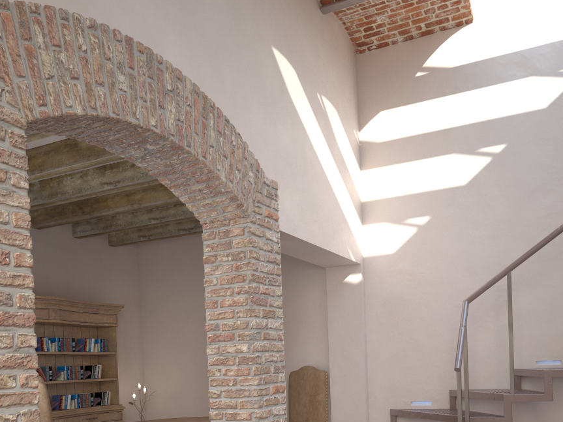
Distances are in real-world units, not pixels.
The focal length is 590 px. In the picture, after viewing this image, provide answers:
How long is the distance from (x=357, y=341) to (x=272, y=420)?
213 cm

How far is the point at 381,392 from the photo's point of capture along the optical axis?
5721mm

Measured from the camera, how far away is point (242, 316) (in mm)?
3975

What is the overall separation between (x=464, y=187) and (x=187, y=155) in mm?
3162

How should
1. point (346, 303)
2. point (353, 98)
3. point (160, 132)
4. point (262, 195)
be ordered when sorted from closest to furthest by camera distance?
point (160, 132) < point (262, 195) < point (346, 303) < point (353, 98)

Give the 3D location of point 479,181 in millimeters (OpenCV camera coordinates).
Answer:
(1855, -263, 5782)

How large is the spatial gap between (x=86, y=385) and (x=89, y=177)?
2421 millimetres

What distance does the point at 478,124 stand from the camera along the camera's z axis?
19.4 feet

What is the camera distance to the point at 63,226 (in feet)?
21.3

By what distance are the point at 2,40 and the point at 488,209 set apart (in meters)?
4.36

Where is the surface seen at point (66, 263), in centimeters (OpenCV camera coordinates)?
(-228, 55, 641)

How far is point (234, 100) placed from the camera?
418 centimetres

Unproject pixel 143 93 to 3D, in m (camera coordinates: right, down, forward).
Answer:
(-0.70, -0.57, 3.30)

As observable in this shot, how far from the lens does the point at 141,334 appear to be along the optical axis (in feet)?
23.7

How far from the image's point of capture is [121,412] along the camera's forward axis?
6.17 m

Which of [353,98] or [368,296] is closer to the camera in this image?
[368,296]

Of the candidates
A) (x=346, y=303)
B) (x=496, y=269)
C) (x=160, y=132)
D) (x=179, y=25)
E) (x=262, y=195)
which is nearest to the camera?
(x=160, y=132)

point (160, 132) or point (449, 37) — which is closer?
point (160, 132)

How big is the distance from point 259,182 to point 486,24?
3113mm

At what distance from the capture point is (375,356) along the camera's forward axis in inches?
230

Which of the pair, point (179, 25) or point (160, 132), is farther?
point (179, 25)

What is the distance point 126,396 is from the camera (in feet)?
22.2

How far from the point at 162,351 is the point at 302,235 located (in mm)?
3103
